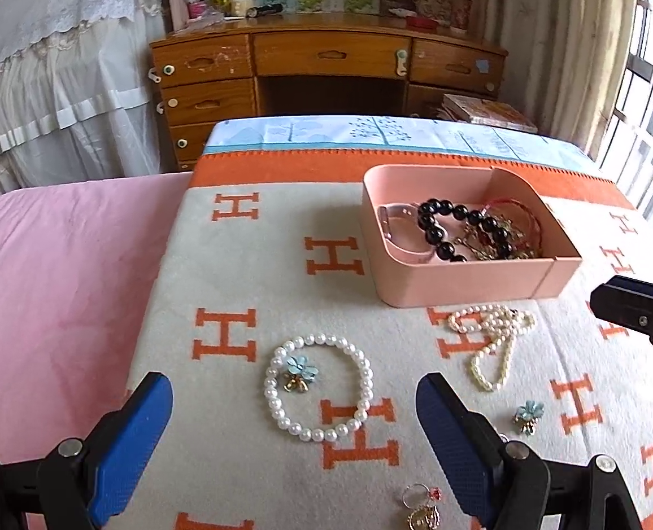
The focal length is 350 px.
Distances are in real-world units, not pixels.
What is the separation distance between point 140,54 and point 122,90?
0.543 ft

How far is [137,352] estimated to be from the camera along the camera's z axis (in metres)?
0.223

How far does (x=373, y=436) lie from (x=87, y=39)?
4.348 ft

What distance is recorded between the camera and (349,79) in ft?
4.041

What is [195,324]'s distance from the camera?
0.791 ft

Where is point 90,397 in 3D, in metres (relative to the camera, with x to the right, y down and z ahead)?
(-0.269, 0.151, 0.311)

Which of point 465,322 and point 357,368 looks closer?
point 357,368

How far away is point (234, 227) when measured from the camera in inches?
12.39

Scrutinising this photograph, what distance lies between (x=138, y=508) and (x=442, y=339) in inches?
9.23

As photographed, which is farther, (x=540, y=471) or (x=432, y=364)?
(x=432, y=364)

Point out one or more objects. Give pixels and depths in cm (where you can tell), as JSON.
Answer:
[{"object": "gold charm", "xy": [422, 512], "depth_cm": 15.5}, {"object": "blue flower earring", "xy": [528, 415], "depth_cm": 19.0}, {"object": "blue flower charm", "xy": [300, 368], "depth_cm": 21.1}, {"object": "pink box", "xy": [462, 287], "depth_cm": 24.5}, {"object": "pearl necklace", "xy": [496, 345]}]

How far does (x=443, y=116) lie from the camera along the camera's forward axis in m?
0.939

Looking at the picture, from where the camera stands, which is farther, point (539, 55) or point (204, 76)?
point (204, 76)

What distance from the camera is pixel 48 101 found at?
84.0cm

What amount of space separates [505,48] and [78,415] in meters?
1.451

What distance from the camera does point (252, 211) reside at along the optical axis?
1.086ft

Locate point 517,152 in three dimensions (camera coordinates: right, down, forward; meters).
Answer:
(0.299, -0.175, 0.460)

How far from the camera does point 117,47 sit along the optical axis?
0.847 m
